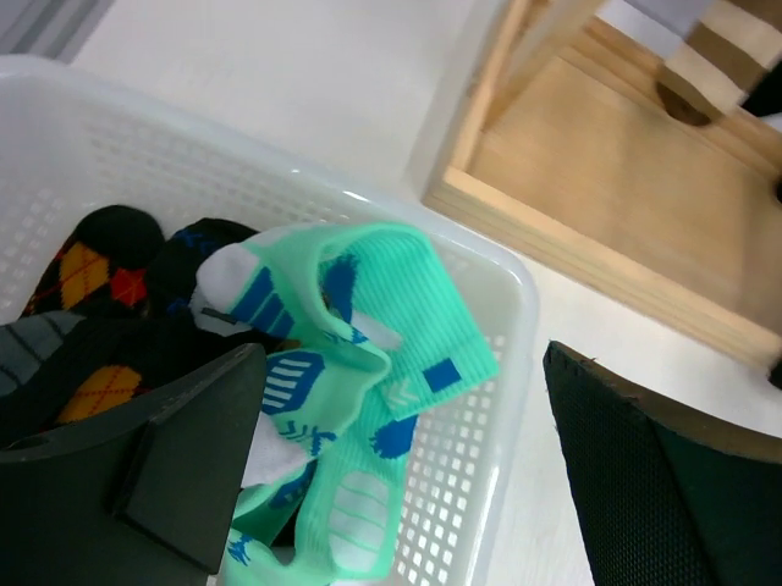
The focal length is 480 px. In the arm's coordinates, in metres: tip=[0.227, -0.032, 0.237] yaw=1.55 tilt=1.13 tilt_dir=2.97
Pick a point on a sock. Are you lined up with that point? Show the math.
Sock: pixel (731, 48)
Where the gripper would land, going straight down: (340, 376)
Gap right in the picture: about 0.325 m
Gap up in the picture: about 0.281 m
Picture right, in the arm's axes = (cos(yaw), sin(yaw)) = (cos(1.55), sin(1.55)) = (0.021, 1.000)
Picture up, in the arm's axes = (-sin(yaw), cos(yaw)) = (-1.000, 0.021)
Move = gap right * picture right + gap up * picture up = 0.325 * (0.021, 1.000) + 0.281 * (-1.000, 0.021) = (-0.274, 0.331) m
Target = tip + move = (0.227, -0.032) + (-0.274, 0.331) = (-0.047, 0.299) m
Distance to move = sqrt((-0.274)^2 + 0.331^2) = 0.430 m
Lined up (within 0.02 m)? 0.430 >= 0.02, so no
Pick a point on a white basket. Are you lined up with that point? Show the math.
White basket: pixel (88, 143)
Where the gripper would land, going straight down: (340, 376)
Gap right in the picture: about -0.151 m
Gap up in the picture: about 0.140 m
Picture right, in the arm's axes = (cos(yaw), sin(yaw)) = (cos(1.55), sin(1.55)) = (0.021, 1.000)
Picture up, in the arm's axes = (-sin(yaw), cos(yaw)) = (-1.000, 0.021)
Move = gap right * picture right + gap up * picture up = -0.151 * (0.021, 1.000) + 0.140 * (-1.000, 0.021) = (-0.143, -0.148) m
Target = tip + move = (0.227, -0.032) + (-0.143, -0.148) = (0.084, -0.180) m
Distance to move = sqrt((-0.143)^2 + (-0.148)^2) = 0.206 m
Lined up (within 0.02 m)? 0.206 >= 0.02, so no
